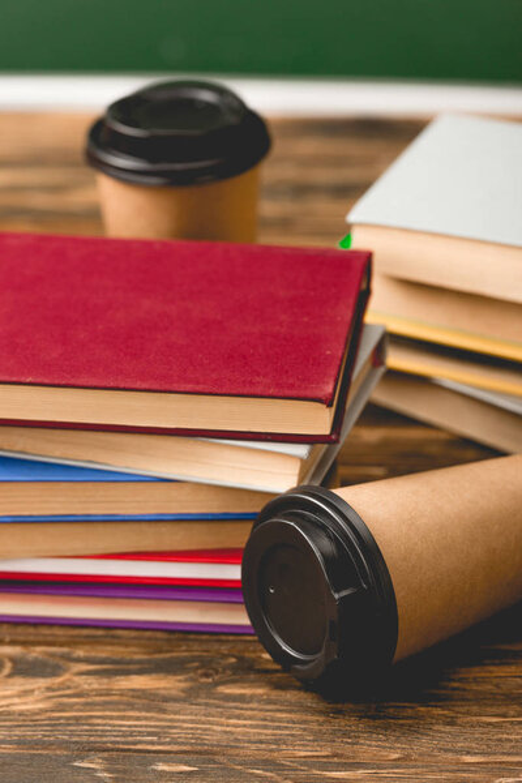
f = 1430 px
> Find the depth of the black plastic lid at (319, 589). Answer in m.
0.59 m
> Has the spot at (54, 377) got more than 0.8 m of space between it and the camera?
No
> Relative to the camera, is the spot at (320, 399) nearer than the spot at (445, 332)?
Yes
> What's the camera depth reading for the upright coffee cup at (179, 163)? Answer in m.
0.79 m
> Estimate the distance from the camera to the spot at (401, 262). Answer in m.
0.74 m
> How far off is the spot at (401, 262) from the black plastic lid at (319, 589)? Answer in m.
0.21 m
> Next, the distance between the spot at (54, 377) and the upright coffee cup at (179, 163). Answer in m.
0.21 m
